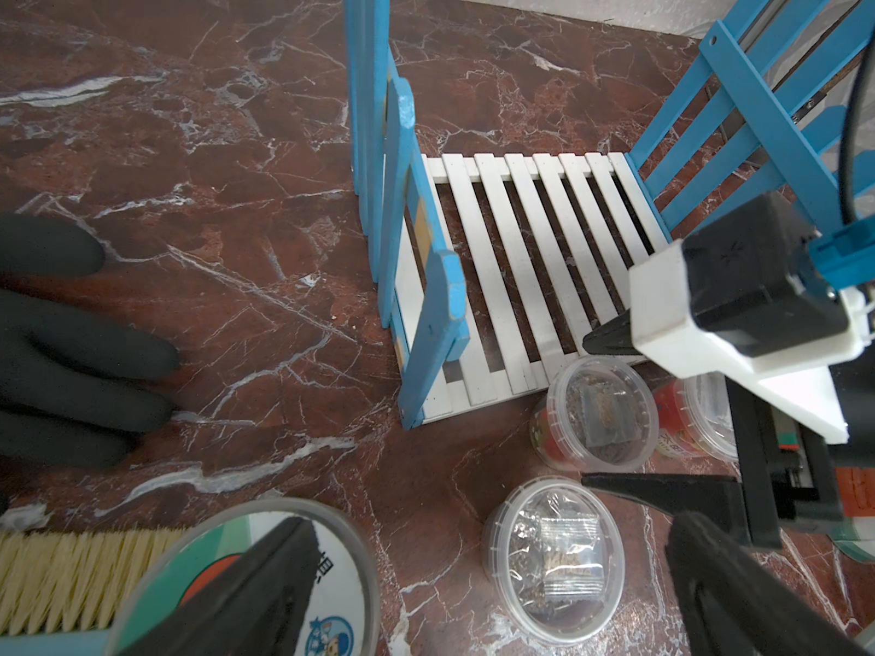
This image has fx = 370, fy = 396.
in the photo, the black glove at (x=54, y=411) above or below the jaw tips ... above
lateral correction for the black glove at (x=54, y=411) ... left
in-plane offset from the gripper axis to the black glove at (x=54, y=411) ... 22.1 cm left, then 3.1 cm down
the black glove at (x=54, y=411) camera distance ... 18.5 cm
